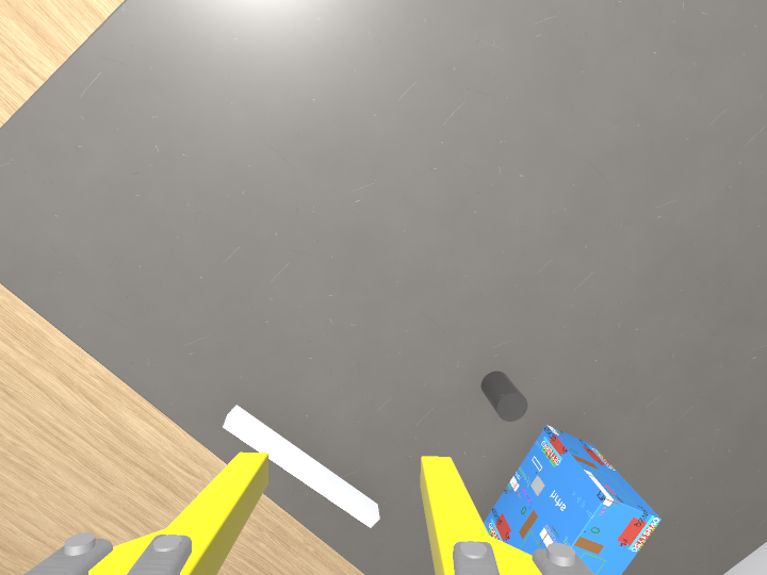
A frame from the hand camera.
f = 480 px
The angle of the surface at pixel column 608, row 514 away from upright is 90 deg.
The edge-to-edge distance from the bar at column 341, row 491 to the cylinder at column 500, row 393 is 0.160 meters.
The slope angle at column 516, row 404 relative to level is 0 deg.
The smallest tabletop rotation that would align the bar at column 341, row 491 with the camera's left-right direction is 43 deg.
